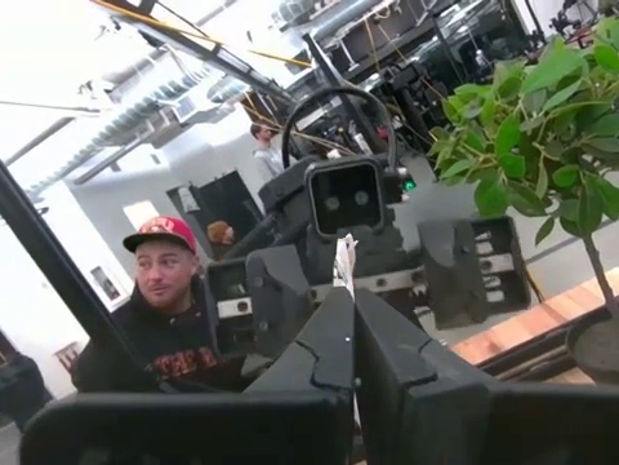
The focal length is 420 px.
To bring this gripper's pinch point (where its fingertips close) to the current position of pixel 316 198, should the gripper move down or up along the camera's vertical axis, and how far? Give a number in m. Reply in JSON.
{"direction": "up", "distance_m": 0.041}

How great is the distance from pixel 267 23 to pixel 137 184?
2.120 meters

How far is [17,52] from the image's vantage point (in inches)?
120.85

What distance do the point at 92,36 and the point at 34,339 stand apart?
8.930 feet

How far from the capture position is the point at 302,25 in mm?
4096

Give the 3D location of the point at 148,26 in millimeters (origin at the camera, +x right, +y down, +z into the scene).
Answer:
(-1229, -1574, 3183)

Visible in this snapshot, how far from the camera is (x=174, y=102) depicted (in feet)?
14.481

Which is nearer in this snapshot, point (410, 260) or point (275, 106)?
point (410, 260)

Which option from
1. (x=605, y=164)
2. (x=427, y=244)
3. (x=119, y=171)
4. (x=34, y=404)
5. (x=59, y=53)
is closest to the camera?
(x=427, y=244)

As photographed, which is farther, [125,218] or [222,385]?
[125,218]

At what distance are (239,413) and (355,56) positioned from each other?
452.3cm

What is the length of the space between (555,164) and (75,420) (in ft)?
1.344

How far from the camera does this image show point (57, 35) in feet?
10.373

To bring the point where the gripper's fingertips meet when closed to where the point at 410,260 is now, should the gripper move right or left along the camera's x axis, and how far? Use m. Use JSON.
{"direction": "right", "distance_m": 0.048}

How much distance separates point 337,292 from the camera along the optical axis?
102 millimetres

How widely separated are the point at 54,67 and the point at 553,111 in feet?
13.027

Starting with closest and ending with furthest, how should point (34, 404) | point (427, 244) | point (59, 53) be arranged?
point (427, 244) < point (34, 404) < point (59, 53)

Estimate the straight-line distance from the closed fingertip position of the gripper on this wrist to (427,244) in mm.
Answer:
130

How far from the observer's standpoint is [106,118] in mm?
4008

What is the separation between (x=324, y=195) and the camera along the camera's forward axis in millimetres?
265

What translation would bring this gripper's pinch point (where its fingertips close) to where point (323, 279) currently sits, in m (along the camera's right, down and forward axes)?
(-0.003, 0.009, 0.138)

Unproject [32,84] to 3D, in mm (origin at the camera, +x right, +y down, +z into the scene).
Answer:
(-2234, -1192, 3350)

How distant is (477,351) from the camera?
0.735 metres

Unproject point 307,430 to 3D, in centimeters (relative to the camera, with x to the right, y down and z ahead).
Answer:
(0.0, 1.7, 3.5)

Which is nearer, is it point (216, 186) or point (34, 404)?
point (34, 404)

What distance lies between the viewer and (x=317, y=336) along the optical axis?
7.5 cm

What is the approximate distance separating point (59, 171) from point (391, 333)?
4.679m
